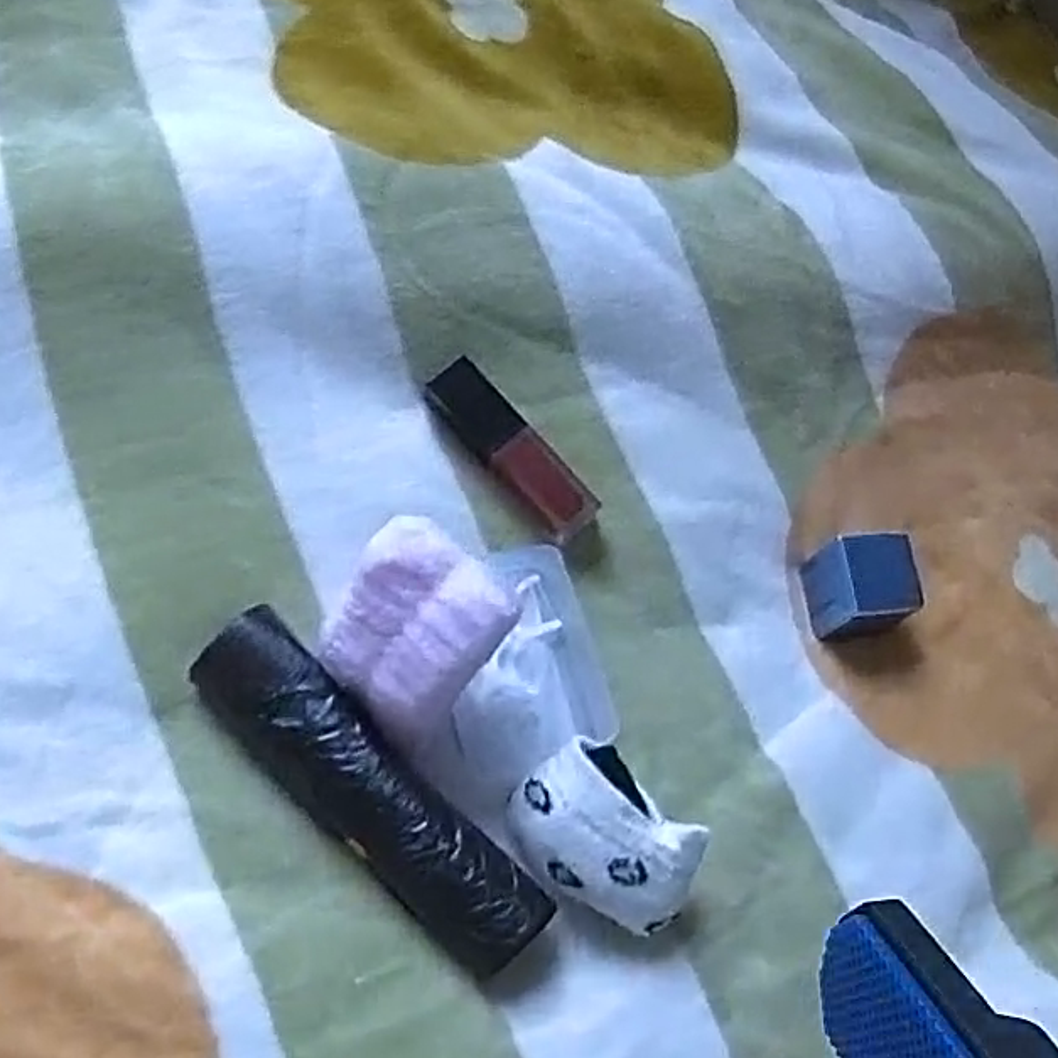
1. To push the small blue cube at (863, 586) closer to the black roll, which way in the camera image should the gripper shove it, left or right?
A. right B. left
B
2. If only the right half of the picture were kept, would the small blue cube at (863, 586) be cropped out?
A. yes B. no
B
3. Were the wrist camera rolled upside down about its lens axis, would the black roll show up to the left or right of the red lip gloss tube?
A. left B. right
B
